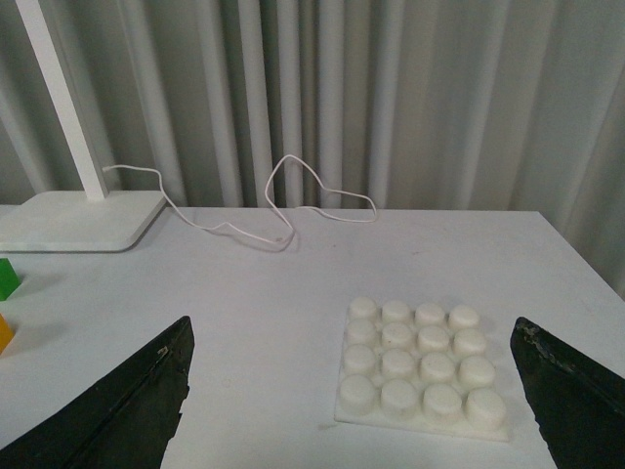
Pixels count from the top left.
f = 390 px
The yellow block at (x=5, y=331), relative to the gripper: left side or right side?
left
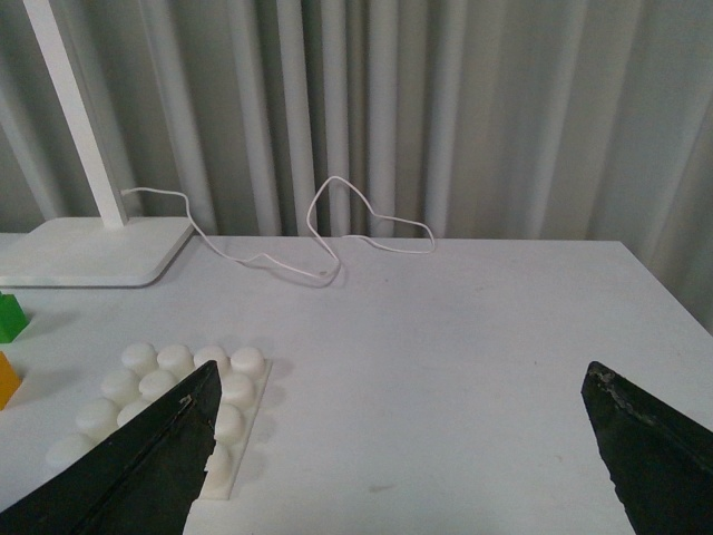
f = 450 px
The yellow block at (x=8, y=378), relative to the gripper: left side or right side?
left
